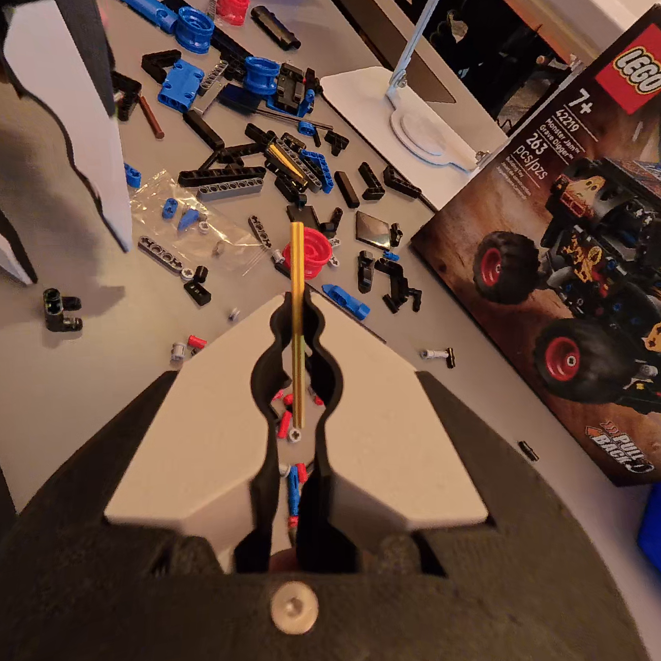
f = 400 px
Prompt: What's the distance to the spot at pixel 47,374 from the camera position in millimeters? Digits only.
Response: 175

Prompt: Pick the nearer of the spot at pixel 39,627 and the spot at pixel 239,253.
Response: spot at pixel 39,627

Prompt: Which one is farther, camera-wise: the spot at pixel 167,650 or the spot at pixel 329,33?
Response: spot at pixel 329,33

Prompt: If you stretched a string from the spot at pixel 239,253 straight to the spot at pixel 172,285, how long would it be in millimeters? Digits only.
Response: 53

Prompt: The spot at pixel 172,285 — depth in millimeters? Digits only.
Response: 229

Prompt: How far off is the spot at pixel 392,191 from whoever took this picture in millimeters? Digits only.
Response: 394

